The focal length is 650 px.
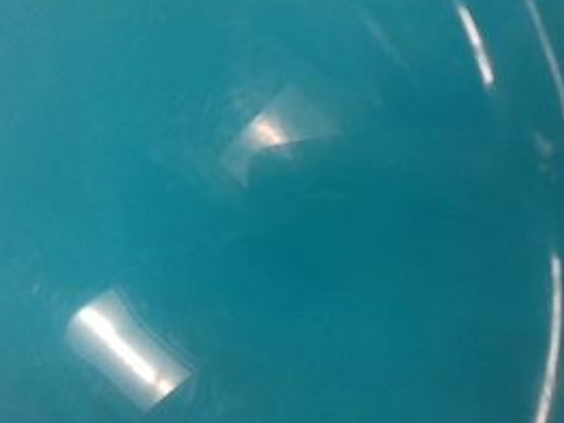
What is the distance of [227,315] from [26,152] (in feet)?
0.127

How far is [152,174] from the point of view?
89 mm

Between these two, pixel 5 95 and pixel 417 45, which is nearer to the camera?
pixel 417 45

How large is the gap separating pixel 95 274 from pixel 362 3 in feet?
0.177

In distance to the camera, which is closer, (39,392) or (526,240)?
(526,240)

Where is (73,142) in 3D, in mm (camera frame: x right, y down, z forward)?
(-29, -10, 94)

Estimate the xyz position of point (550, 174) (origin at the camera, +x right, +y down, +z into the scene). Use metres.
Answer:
(0.027, -0.004, 0.065)

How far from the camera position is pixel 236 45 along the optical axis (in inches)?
3.16

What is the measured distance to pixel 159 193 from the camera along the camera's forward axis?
8.9 cm

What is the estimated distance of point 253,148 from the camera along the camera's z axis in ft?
0.267

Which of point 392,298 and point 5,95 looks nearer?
point 392,298

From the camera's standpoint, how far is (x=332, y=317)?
81 mm

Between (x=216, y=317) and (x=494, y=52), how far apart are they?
0.049m

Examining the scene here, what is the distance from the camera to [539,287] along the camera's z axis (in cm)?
6.9

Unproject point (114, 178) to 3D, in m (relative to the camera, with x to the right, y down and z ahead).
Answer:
(-0.023, -0.005, 0.092)

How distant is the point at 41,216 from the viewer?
9.9 centimetres

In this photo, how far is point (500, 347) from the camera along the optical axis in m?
0.072

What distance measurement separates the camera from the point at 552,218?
6.7 cm

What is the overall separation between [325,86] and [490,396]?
40 millimetres

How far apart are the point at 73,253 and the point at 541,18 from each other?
70mm

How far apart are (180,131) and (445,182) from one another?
0.115 feet
